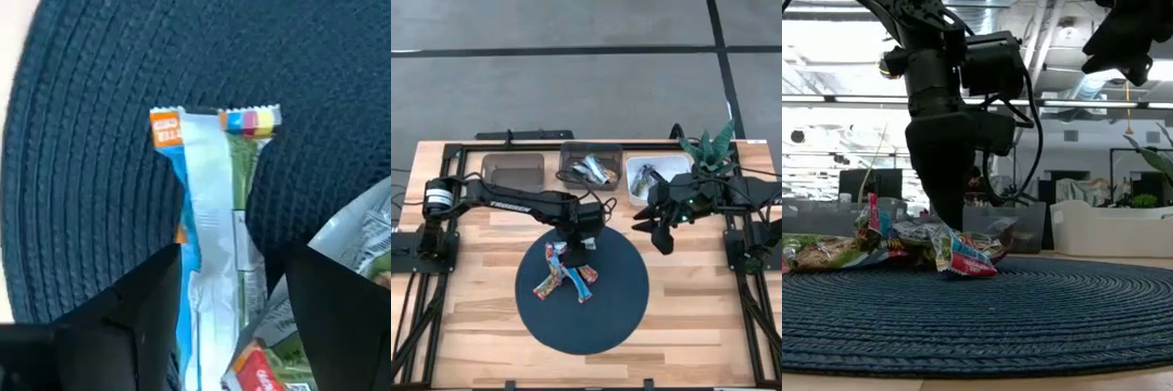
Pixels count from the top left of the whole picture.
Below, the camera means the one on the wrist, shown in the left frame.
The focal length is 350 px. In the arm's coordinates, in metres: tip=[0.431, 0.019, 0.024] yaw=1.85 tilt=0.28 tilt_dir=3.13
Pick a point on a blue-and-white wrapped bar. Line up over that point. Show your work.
Blue-and-white wrapped bar: at (212, 229)
Spot straight below the gripper: (236, 259)
Gap right in the picture ≈ -0.008 m
Gap up in the picture ≈ 0.009 m
Picture right, in the arm's axes = (cos(yaw), sin(yaw)) = (cos(1.85), sin(1.85)) = (-0.276, 0.961)
Picture up, in the arm's axes = (-sin(yaw), cos(yaw)) = (-0.961, -0.276)
Move = gap right · picture right + gap up · picture up = -0.008 · (-0.276, 0.961) + 0.009 · (-0.961, -0.276) = (-0.006, -0.010) m
New position = tip + move = (0.431, 0.019) + (-0.006, -0.010) = (0.425, 0.009) m
Length of the move = √((-0.006)² + (-0.010)²) = 0.012 m
Lined up before moving (within 0.02 m)? 0.012 < 0.02, so yes
